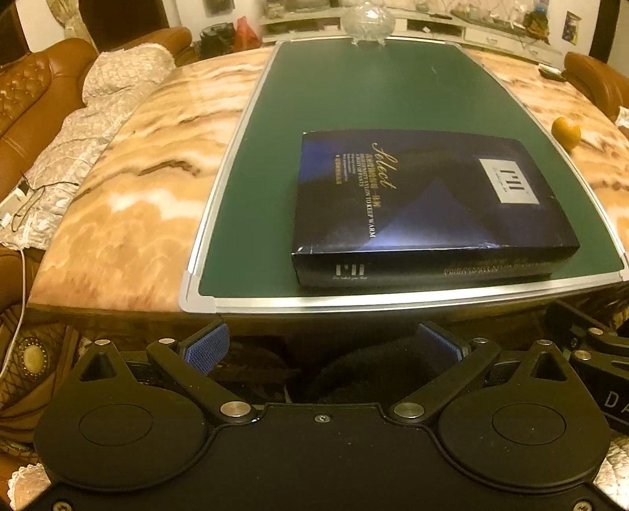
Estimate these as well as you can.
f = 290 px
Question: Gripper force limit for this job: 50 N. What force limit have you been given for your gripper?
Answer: My gripper force limit is 50 N.

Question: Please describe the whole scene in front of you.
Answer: A dark blue box with gold lettering lies on a green board with a pale frame, which rests on a marble-patterned table. A round orange fruit sits to the right, and brown leather seating stands on both sides, with a pale cover draped over the left one. Black gripper parts fill the bottom of the view, and a long pale cabinet holding a glass bowl and other items runs along the back.

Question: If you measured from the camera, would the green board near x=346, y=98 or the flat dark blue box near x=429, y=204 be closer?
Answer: The flat dark blue box

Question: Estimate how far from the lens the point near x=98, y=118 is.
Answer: 83.6 cm

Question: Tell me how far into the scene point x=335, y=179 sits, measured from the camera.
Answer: 26.2 cm

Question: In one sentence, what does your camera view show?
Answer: It shows a dark blue box lying on a green board on top of a marble-patterned table in a living room, seen from above a black gripper.

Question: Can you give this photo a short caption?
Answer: Dark blue box on a green board

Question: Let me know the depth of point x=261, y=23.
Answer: 155.9 cm

